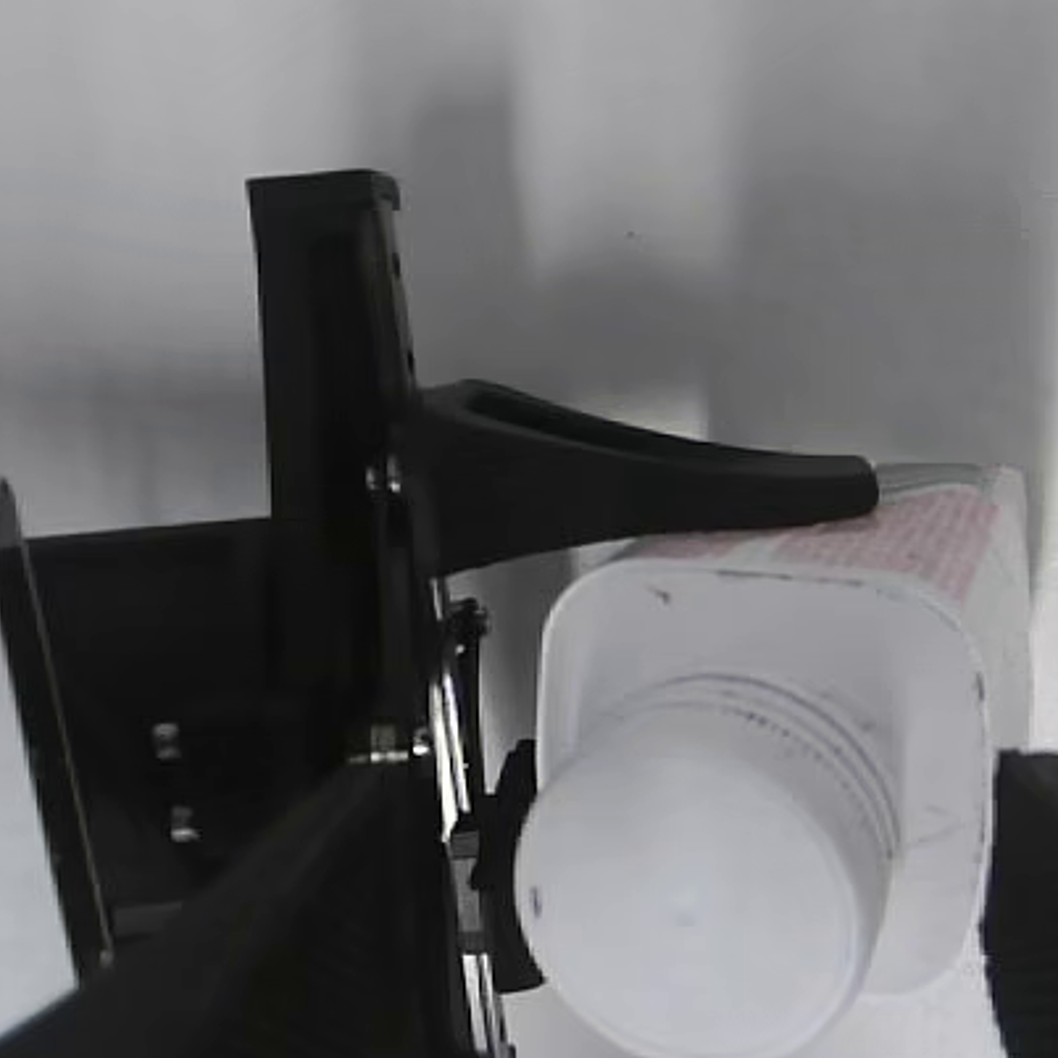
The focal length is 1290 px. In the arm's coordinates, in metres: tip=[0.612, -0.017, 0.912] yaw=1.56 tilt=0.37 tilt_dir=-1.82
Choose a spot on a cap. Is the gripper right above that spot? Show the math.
Cap: pixel (696, 898)
Going straight down, the gripper lands at: (730, 811)
Error right in the picture ≈ -0.004 m
Error up in the picture ≈ -0.011 m
Picture right, in the arm's axes = (cos(yaw), sin(yaw)) = (cos(1.56), sin(1.56)) = (0.011, 1.000)
Picture up, in the arm's axes = (-sin(yaw), cos(yaw)) = (-1.000, 0.011)
Move = error right × picture right + error up × picture up = -0.004 × (0.011, 1.000) + (-0.011) × (-1.000, 0.011) = (0.011, -0.004) m
Goal = tip + move = (0.612, -0.017) + (0.011, -0.004) = (0.623, -0.021) m
Distance to move = √(0.011² + (-0.004)²) = 0.012 m
Lined up (within 0.02 m)? 0.012 < 0.02, so yes
